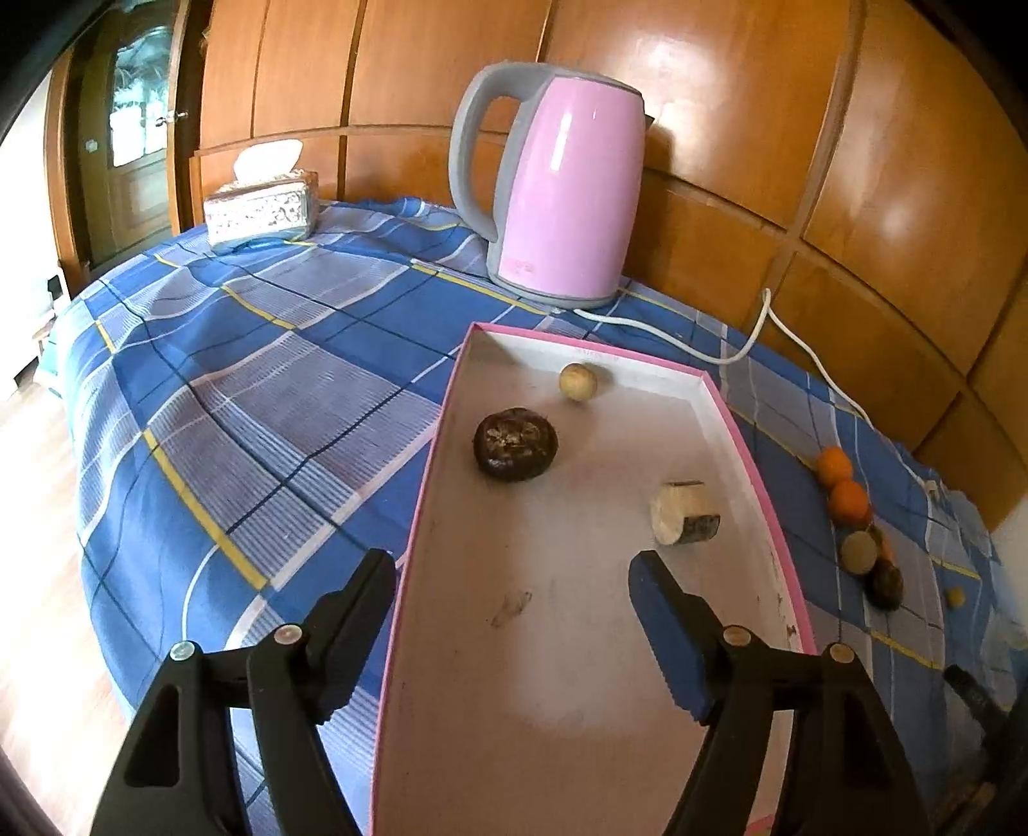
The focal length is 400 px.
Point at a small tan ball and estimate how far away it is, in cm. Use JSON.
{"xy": [579, 381], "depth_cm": 25.6}
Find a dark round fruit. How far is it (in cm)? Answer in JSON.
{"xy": [515, 442], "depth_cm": 20.2}
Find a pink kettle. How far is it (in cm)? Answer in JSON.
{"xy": [558, 230], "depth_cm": 32.2}
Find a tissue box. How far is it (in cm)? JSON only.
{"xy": [280, 207], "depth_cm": 41.4}
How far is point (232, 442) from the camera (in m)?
0.20
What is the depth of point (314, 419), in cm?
22.4
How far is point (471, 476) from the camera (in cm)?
21.0
